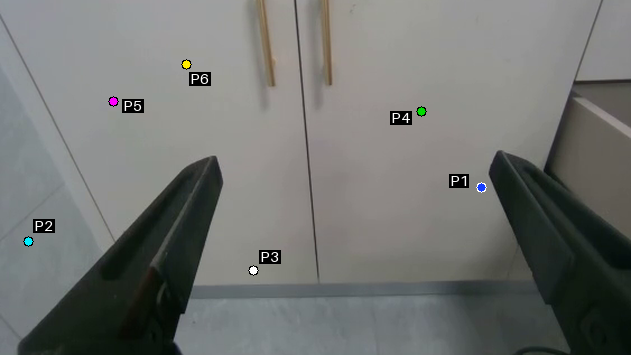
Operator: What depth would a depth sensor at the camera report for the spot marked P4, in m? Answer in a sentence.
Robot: The distance from the camera to the spot marked P4 is 0.551 m.
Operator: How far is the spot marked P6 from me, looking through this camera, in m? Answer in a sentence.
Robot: In this image, the depth of the spot marked P6 is roughly 0.515 m.
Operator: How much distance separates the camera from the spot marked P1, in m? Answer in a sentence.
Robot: In camera coordinates, the spot marked P1 has a depth of 0.634 m.
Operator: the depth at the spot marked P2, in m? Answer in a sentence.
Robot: In this image, the depth of the spot marked P2 is roughly 0.571 m.
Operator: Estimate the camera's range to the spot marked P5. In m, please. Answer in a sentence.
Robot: The distance from the camera to the spot marked P5 is 0.549 m.
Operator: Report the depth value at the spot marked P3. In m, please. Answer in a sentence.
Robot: Seen from the camera, the spot marked P3 lies at a depth of 0.772 m.
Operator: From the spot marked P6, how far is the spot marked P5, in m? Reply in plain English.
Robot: Straight-line distance, the spot marked P6 to the spot marked P5: 0.132 m.
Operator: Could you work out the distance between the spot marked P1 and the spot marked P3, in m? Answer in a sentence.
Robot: Taking depth into account, the spot marked P1 and the spot marked P3 are 0.482 m apart.
